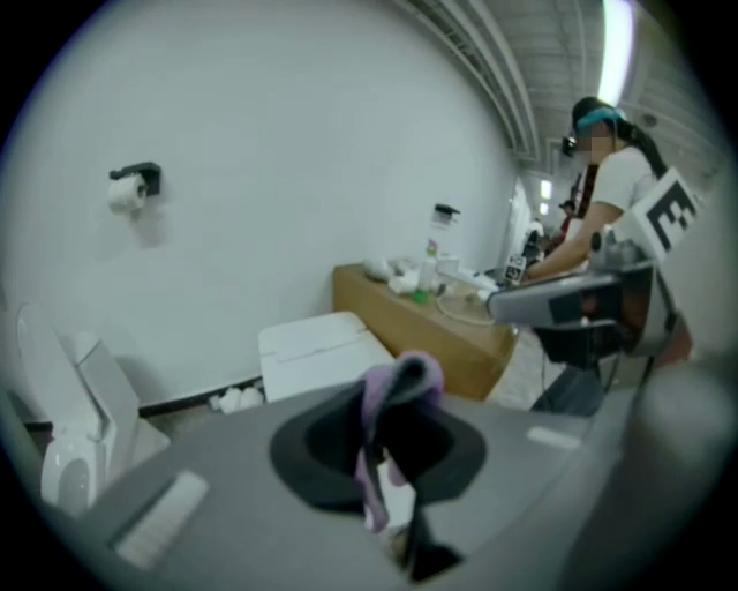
Along the camera's viewing axis, the point at (281,208) is 0.60 m out.
Seen from the camera, the point at (354,327) lies at a depth of 0.67 m.
In camera coordinates, the point at (258,210) has a depth of 0.55 m.
Seen from the camera, of the point at (321,324) and the point at (471,335) the further one is the point at (321,324).
